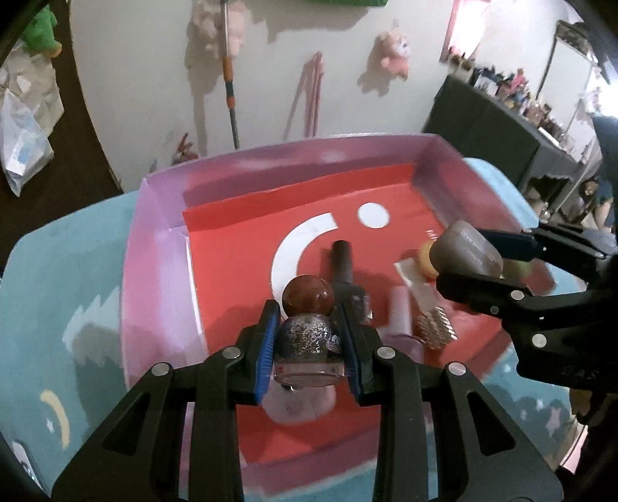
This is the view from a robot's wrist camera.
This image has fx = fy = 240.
depth at the point at (265,195) (inches) = 8.2
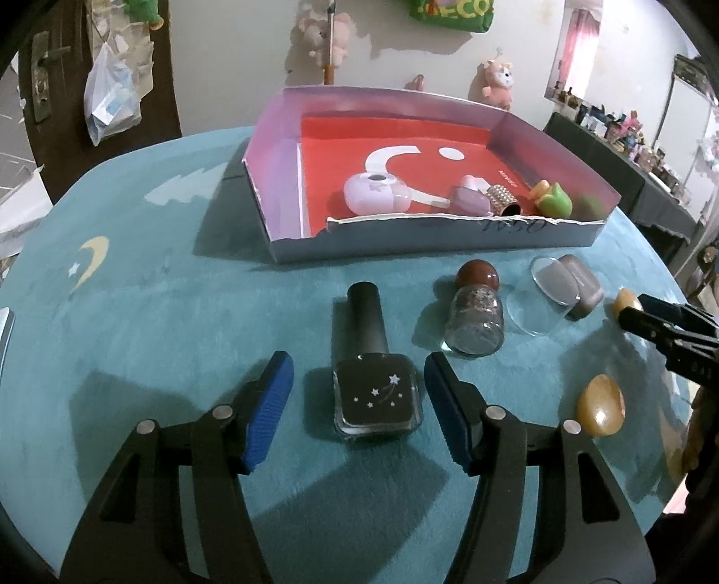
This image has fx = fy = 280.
depth at the point at (149,242) (inches) = 6.8
